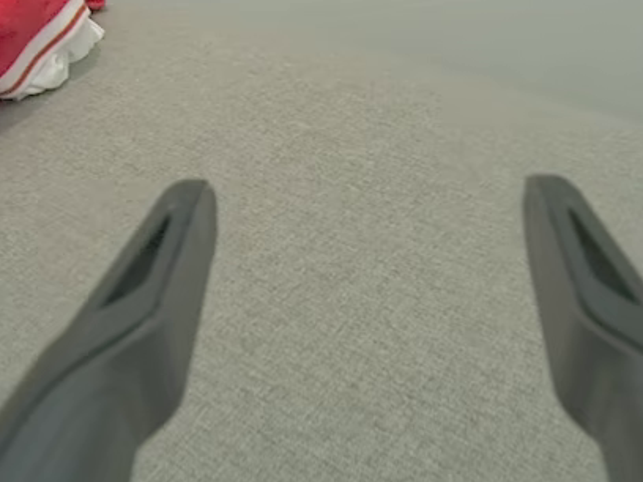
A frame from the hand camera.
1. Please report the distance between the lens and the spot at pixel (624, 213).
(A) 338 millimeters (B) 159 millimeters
A
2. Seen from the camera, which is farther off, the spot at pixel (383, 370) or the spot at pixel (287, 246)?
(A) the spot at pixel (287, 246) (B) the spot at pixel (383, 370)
A
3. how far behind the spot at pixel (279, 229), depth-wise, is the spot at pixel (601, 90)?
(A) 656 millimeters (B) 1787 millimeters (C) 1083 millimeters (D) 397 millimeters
D
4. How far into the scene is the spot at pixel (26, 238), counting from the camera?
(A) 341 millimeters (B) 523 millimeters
A
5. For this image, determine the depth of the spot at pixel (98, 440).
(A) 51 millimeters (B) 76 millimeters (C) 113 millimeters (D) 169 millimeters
B
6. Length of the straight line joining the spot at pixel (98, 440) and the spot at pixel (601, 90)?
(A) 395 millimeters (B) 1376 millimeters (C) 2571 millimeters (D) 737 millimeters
D
